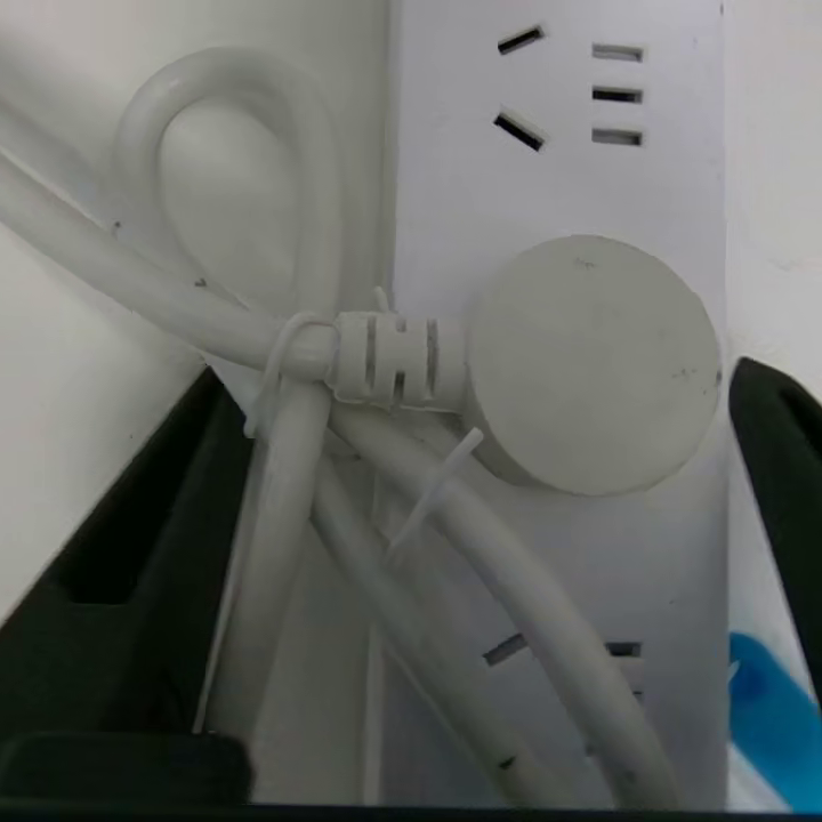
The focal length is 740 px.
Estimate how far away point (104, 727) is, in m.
0.06
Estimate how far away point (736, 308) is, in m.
0.14
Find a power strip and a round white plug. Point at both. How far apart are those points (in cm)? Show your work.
Power strip: at (558, 95), depth ≈ 10.3 cm
Round white plug: at (589, 346), depth ≈ 8.8 cm
Difference across the image ≈ 3.7 cm
Depth difference = 10.3 − 8.8 = 1.5 cm
Straight-line distance = √(difference across the image² + depth difference²) = √(3.7² + 1.5²) = 4.0 cm
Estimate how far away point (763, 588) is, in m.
0.14
